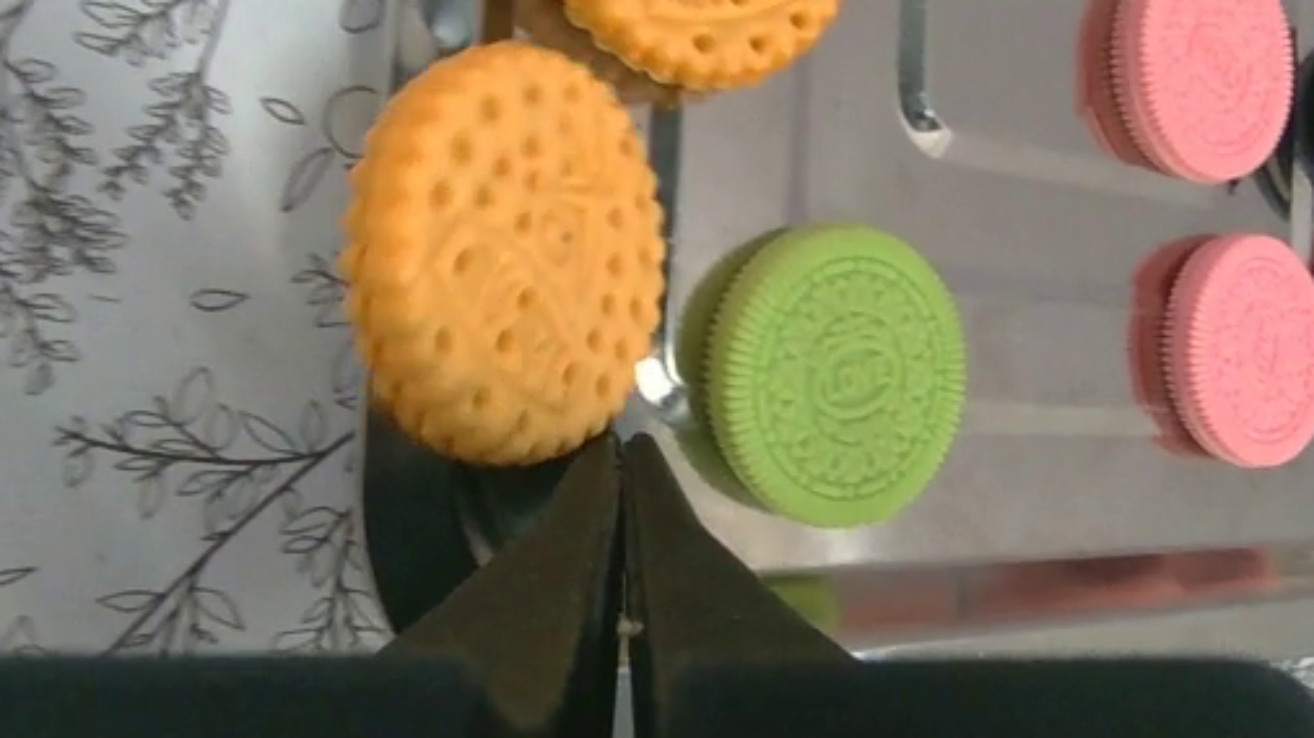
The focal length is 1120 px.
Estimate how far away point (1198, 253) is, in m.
0.216
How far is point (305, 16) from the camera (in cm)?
13.9
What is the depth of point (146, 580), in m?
0.130
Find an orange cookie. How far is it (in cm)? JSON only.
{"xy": [502, 258], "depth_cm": 12.9}
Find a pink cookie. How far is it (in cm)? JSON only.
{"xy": [1245, 310], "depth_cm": 21.5}
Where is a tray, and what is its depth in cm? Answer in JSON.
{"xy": [1084, 541], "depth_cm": 20.4}
